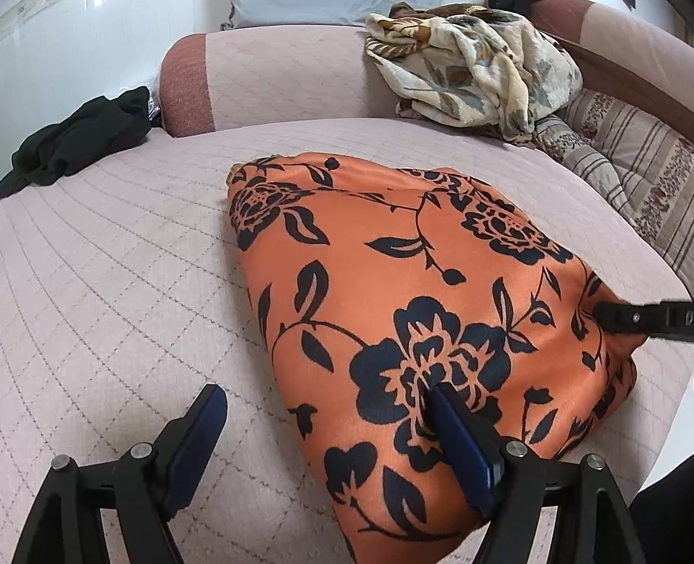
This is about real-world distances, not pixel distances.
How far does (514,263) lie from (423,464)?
0.382 ft

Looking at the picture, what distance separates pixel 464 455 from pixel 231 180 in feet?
0.803

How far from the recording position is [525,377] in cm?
11.1

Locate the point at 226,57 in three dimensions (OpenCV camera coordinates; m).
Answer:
(-0.210, -0.420, 0.418)

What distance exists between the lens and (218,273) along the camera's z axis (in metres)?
0.203

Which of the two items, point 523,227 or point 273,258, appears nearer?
point 273,258

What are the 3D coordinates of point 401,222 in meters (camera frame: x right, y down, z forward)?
(0.031, -0.033, 0.167)

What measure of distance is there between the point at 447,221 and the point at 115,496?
19.8cm

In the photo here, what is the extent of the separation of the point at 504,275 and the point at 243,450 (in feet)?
0.511

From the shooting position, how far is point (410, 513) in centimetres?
7.2

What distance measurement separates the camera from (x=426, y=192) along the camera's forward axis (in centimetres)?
20.0

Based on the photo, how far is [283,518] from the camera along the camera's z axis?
9.9 cm

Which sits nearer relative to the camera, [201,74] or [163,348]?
[163,348]

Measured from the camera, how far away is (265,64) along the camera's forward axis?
444 mm

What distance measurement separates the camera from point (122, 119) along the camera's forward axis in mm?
351

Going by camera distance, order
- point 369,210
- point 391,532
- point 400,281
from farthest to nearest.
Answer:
point 369,210 > point 400,281 > point 391,532

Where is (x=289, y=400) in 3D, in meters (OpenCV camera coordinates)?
(-0.022, 0.045, 0.109)

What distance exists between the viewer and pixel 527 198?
347 mm

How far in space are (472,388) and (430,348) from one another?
2.5 centimetres

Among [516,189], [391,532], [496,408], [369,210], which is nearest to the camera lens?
[391,532]

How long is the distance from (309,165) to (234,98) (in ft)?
1.228

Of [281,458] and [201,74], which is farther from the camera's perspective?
[201,74]

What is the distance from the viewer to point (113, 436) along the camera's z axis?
0.109 metres
